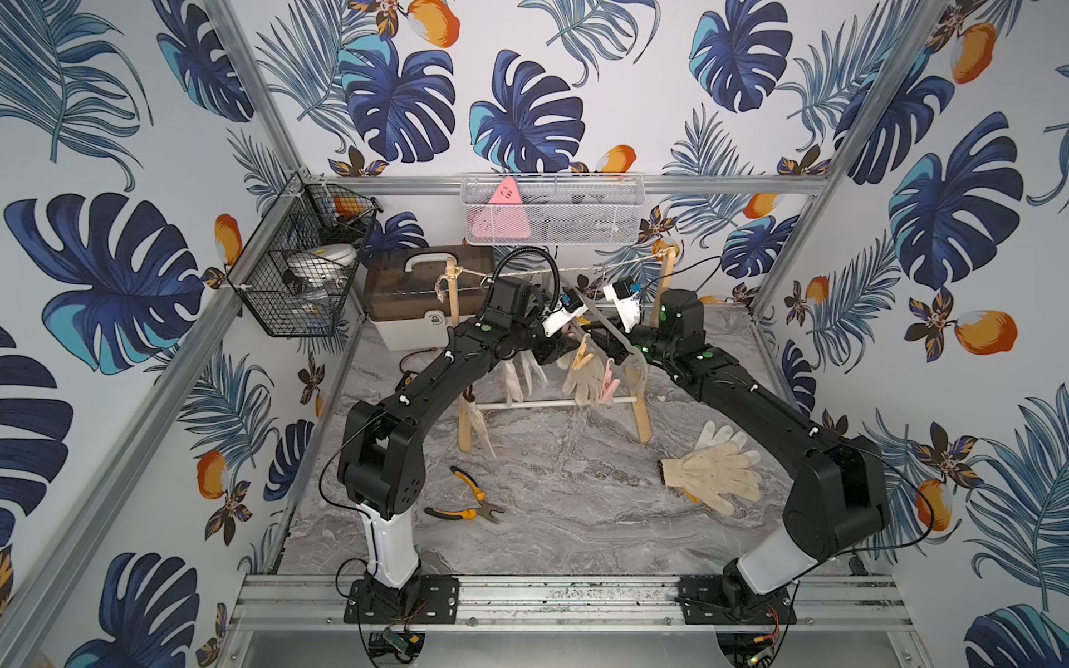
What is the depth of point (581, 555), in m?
0.82
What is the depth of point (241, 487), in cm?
77.5
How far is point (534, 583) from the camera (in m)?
0.79
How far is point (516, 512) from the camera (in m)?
0.87
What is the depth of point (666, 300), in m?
0.66
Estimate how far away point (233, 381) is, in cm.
75.4
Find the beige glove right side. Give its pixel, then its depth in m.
(713, 473), 0.904 m
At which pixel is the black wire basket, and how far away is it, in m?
(295, 277), 0.846 m
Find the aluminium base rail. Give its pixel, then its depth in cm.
(258, 606), 77.7 cm
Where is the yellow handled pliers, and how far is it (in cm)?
(484, 508), 85.8 cm
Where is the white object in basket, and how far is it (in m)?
(324, 263), 0.811 m
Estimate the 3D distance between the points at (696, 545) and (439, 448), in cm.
58.1
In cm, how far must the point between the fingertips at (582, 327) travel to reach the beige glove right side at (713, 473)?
43.9
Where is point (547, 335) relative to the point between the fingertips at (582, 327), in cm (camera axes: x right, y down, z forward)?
-6.9, 1.7, -4.5
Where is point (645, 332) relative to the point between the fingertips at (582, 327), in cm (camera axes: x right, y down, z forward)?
9.9, 1.3, -8.7
